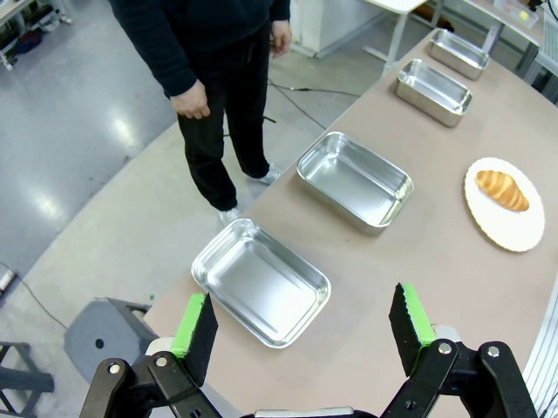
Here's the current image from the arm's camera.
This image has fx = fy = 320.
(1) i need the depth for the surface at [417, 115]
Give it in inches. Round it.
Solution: 26 in.
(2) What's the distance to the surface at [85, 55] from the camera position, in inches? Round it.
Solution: Its depth is about 91 in.
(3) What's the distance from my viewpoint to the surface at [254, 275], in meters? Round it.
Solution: I'd say 0.50 m.
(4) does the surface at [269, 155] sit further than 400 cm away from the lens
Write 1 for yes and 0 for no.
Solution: 0
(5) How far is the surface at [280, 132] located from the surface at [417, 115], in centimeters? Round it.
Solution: I get 119 cm.
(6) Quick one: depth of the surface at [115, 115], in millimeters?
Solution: I'd say 1901 mm.
